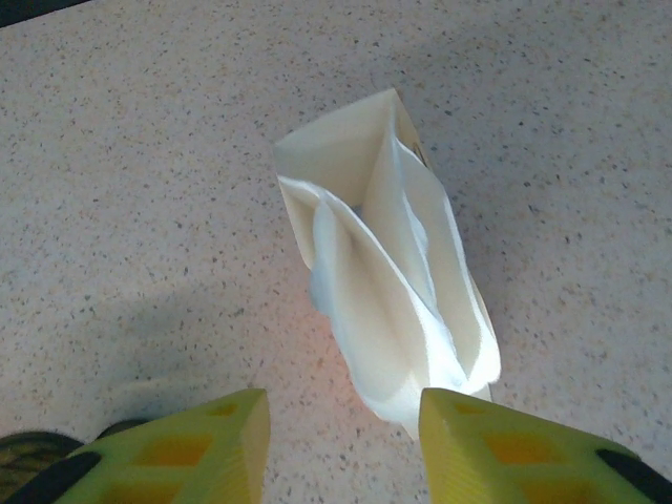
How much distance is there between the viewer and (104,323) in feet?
0.873

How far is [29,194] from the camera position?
0.302 m

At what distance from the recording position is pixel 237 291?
256 mm

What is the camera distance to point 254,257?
260mm

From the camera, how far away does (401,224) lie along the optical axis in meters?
0.141

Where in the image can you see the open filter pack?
(383,284)

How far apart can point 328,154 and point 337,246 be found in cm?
3.6

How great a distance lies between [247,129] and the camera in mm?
284

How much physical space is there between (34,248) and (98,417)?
131 millimetres

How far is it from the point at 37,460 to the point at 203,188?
0.569 feet

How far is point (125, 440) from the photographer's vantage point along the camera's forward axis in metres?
0.067

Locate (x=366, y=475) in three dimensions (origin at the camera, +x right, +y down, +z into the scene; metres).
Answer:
(0.016, 0.117, 0.219)

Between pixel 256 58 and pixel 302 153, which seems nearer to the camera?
pixel 302 153

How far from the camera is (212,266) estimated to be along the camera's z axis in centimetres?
26.3

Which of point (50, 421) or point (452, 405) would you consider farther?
point (50, 421)

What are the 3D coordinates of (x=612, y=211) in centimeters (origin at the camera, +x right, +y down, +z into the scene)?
(15.6, -2.5, 23.0)

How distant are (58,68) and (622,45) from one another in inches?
16.11

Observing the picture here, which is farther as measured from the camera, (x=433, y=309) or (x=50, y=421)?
(x=50, y=421)
